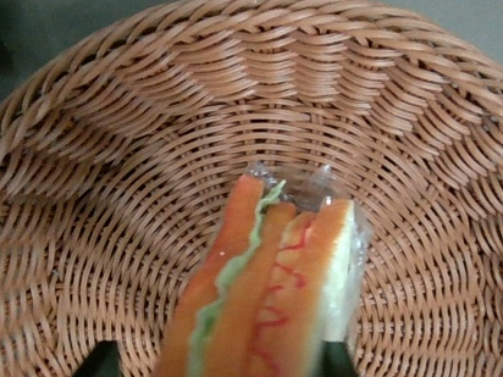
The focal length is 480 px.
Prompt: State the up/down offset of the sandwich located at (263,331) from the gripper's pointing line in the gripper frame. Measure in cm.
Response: Up 1.9 cm.

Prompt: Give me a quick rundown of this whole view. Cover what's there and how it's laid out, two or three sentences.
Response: A brown wicker basket fills most of the view, with a plain greyish surface showing at the top corners. Inside it is a hot dog-style item with a green frill and a red squiggle, with clear plastic wrap around its far end and right side. Dark, blurry gripper tips show at the bottom edge on either side of it.

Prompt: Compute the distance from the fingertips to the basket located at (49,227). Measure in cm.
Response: Roughly 11.4 cm.

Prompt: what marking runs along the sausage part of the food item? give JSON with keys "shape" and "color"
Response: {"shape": "squiggle", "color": "red"}

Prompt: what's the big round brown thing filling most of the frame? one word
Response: Basket

